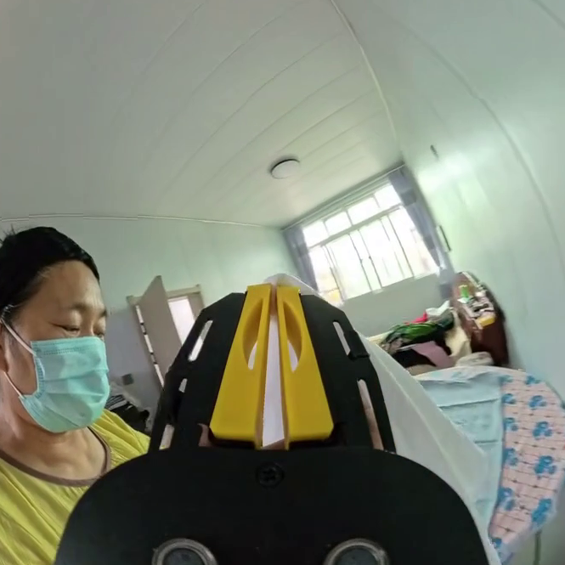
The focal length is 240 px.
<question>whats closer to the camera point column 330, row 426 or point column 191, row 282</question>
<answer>point column 330, row 426</answer>
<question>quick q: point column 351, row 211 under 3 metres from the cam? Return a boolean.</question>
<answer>false</answer>
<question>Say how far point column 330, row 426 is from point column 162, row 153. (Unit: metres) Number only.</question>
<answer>2.55</answer>
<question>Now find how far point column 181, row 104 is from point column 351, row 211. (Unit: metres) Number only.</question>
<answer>3.64</answer>
